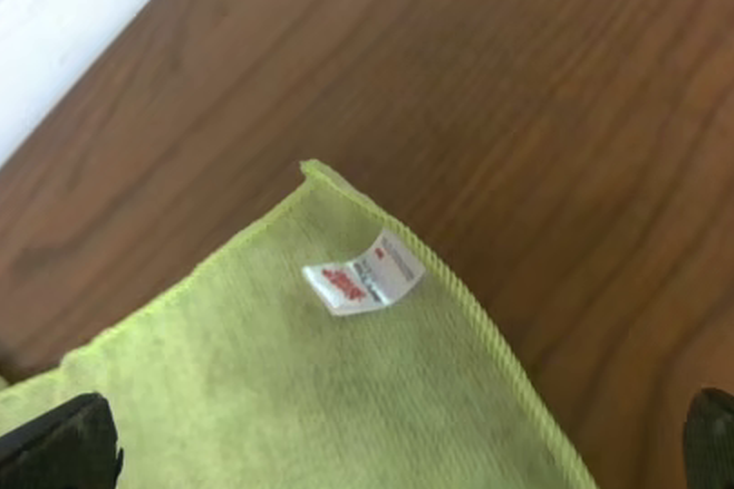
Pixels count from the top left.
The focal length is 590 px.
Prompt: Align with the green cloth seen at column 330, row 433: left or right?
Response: Left

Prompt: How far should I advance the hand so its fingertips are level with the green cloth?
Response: 6.4 cm

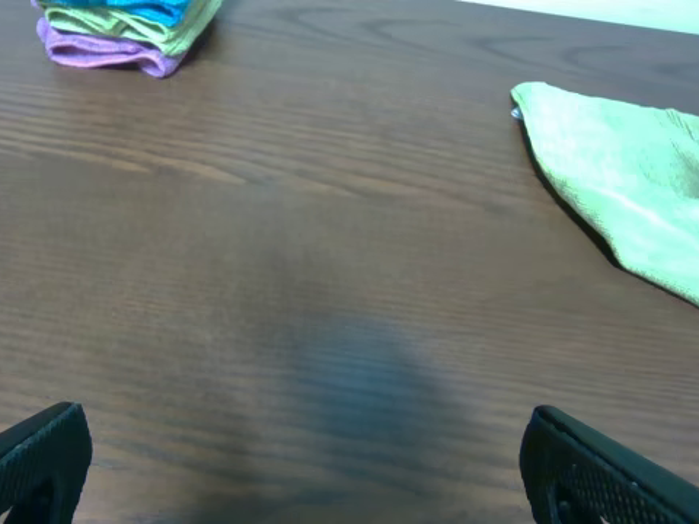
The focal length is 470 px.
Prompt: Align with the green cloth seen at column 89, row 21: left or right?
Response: Left

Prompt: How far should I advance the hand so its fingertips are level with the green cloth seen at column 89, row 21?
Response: 31.2 cm

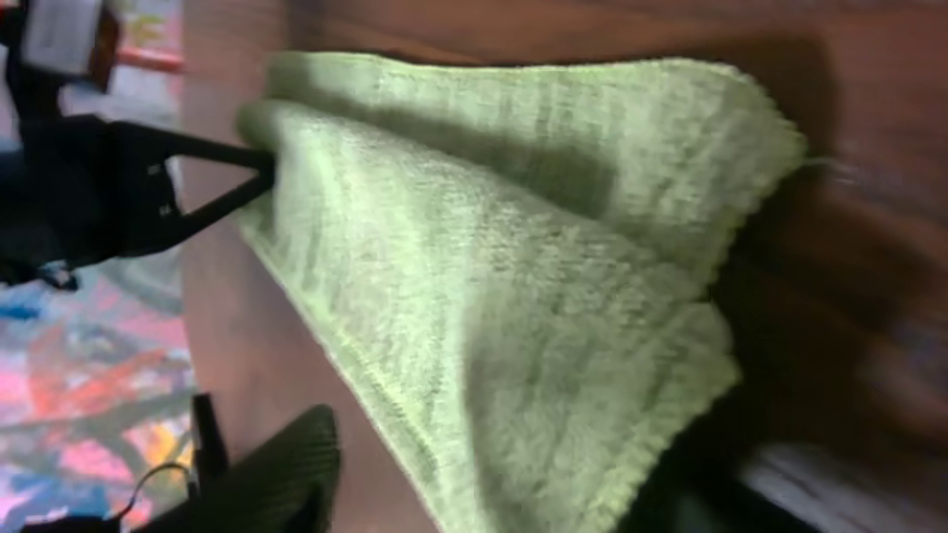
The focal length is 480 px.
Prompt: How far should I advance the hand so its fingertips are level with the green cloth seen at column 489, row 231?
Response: 1.5 cm

